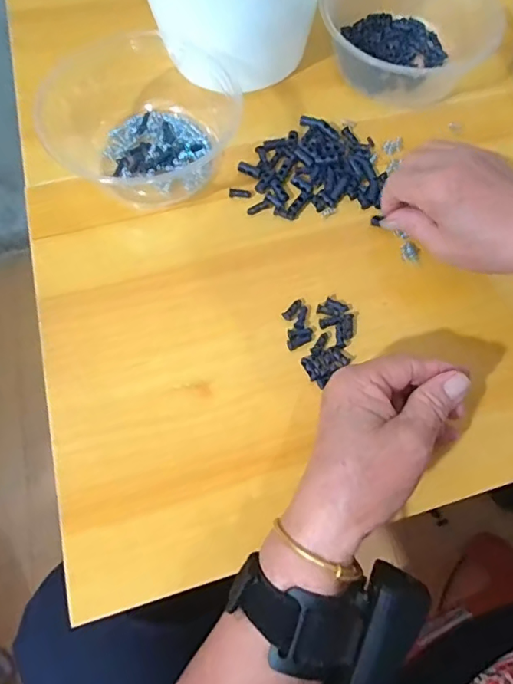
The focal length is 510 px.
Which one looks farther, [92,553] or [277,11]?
[277,11]

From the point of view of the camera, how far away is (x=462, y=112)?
396 mm

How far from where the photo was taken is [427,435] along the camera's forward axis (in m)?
0.25

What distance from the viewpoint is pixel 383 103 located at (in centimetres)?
40.6

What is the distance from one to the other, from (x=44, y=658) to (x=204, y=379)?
18.6cm

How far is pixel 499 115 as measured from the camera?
15.59 inches

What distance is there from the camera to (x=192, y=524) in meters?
0.30

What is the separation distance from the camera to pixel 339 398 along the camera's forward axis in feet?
0.85

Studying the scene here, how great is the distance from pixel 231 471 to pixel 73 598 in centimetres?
10.3

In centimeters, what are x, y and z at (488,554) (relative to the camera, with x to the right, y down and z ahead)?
(27.5, 25.0, 60.4)

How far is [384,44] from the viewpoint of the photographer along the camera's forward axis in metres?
0.42

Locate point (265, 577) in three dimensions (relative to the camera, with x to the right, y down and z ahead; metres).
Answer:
(0.005, 0.110, 0.248)

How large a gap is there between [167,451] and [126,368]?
0.06 meters

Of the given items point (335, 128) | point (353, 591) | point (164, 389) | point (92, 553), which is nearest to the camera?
point (353, 591)

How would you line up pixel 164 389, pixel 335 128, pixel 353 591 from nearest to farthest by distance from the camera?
1. pixel 353 591
2. pixel 164 389
3. pixel 335 128

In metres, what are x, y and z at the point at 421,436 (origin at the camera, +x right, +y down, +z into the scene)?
(0.081, 0.046, 0.248)

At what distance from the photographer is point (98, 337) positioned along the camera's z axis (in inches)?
13.42

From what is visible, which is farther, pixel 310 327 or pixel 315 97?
pixel 315 97

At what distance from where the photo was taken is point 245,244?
0.36 metres

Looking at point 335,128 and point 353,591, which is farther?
point 335,128

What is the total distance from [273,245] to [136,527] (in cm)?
20.0

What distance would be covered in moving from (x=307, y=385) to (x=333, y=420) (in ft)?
0.23

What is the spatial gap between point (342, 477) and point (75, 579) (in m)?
0.16
